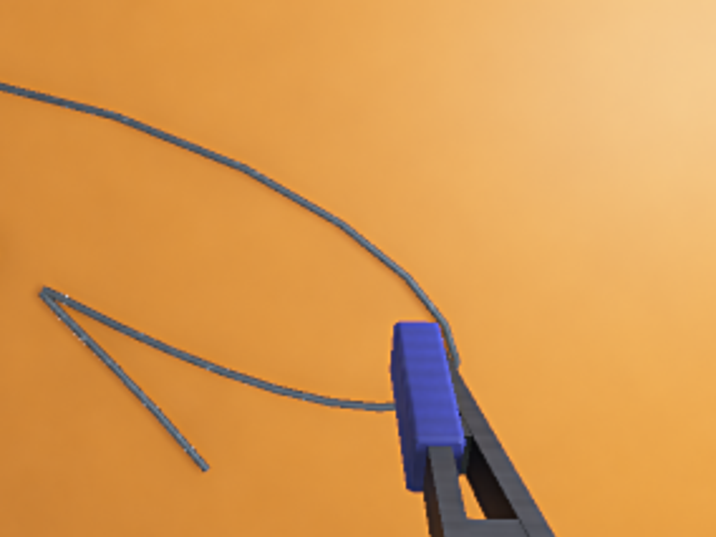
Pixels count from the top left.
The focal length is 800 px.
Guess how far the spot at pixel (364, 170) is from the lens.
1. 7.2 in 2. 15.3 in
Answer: 2.
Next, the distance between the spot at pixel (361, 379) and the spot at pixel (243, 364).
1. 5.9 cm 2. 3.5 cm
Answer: 1.
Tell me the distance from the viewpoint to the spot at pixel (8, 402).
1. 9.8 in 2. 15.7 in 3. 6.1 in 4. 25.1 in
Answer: 2.
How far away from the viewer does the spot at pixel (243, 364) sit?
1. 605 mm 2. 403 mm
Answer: 2.
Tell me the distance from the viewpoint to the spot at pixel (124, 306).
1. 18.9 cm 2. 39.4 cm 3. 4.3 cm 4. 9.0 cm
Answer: 2.
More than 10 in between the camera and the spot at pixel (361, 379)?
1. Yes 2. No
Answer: 1.
